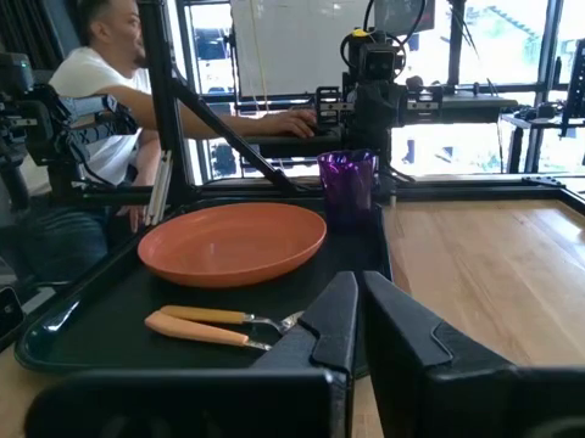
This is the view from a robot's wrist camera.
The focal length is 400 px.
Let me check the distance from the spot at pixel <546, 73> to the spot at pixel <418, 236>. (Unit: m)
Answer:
3.52 m
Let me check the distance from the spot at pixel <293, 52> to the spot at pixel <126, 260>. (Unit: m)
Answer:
3.03 m
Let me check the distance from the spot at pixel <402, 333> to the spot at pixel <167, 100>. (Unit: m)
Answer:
0.75 m
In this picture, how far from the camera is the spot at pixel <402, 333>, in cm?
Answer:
7 cm
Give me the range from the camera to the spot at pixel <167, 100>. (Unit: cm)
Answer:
74 cm
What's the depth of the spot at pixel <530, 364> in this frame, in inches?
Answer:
13 in
